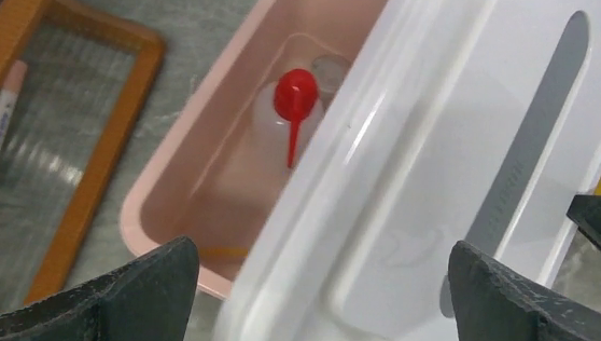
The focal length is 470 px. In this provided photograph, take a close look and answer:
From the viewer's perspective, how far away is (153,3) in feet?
1.696

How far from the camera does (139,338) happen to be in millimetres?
107

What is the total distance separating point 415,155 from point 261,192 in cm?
30.5

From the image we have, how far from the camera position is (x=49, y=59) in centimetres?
47.6

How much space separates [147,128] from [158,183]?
0.170 metres

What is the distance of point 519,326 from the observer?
85 mm

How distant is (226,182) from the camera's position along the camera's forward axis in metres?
0.464

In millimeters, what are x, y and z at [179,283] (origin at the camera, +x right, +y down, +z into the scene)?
(-34, 32, 132)

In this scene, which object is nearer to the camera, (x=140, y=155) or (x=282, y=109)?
(x=282, y=109)

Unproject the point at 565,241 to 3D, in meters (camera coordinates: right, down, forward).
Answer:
(0.167, 0.044, 0.276)

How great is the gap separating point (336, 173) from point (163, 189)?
20.7cm

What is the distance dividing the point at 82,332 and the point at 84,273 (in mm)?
376

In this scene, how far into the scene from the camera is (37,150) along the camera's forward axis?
0.448m

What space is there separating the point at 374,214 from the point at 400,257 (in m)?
0.025

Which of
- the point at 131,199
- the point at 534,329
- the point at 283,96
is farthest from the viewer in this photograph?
the point at 283,96

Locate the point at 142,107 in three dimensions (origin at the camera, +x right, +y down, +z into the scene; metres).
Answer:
(-0.155, -0.062, 0.478)

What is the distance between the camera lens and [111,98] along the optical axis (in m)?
0.474

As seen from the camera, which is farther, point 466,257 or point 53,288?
point 53,288

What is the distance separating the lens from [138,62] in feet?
1.533

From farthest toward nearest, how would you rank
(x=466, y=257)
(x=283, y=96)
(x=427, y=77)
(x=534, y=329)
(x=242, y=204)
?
(x=242, y=204), (x=283, y=96), (x=427, y=77), (x=466, y=257), (x=534, y=329)

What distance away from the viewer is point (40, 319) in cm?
8.3

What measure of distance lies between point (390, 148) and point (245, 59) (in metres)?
0.232

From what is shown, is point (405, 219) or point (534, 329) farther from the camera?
point (405, 219)
